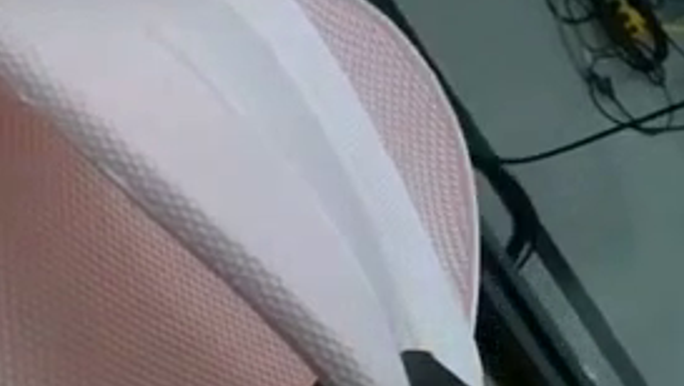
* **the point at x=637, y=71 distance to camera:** 217.1 centimetres.
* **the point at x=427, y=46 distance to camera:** 169.3 centimetres.
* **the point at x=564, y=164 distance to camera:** 183.1 centimetres.
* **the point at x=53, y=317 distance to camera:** 12.7 centimetres.
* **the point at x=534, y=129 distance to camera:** 182.4 centimetres.
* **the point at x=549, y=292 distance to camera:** 164.9 centimetres.
